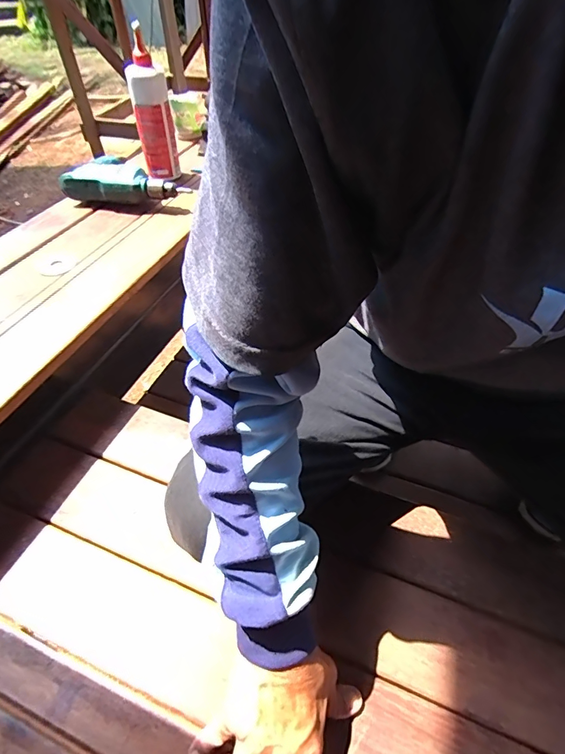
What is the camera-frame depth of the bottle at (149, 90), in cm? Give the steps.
Edge pixels: (134, 20), (167, 180)
Physical size across the line of sight ~ 30.7 cm
Size in pixels = sqrt((167 - 134)**2 + (180 - 20)**2) = 163 px
Focal length ~ 400 px
Distance = focal length * physical size / size in pixels = 400 * 30.7 / 163 = 75.3 cm
